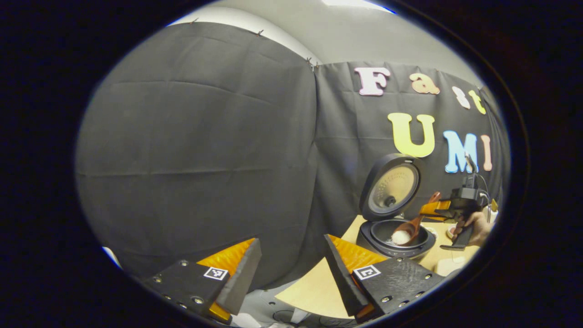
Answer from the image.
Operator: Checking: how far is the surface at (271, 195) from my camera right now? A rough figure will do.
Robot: 76 cm.
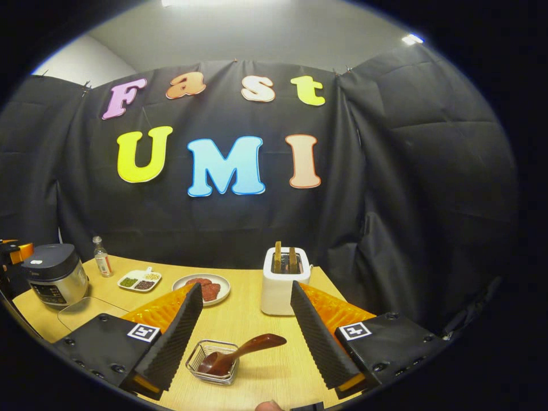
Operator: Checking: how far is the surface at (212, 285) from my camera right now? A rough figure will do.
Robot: 57 cm.
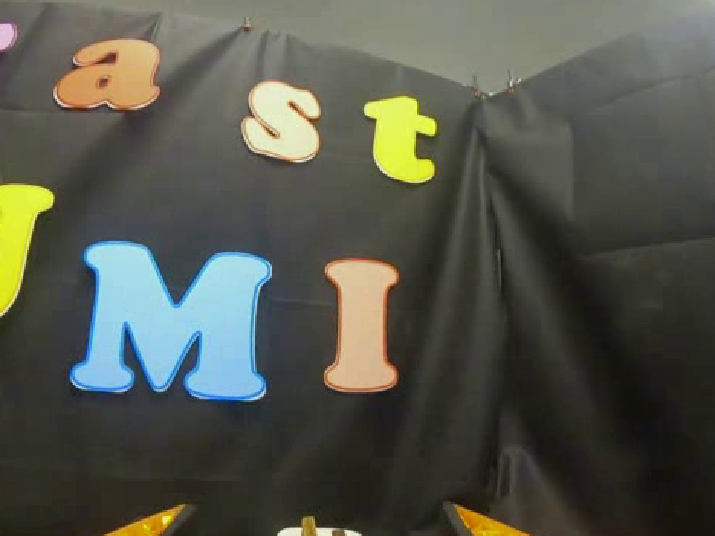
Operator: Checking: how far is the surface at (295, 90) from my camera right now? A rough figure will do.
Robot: 123 cm.
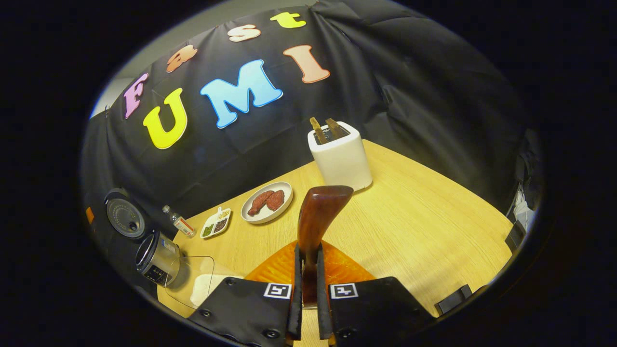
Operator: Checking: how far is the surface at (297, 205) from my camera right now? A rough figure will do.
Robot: 46 cm.
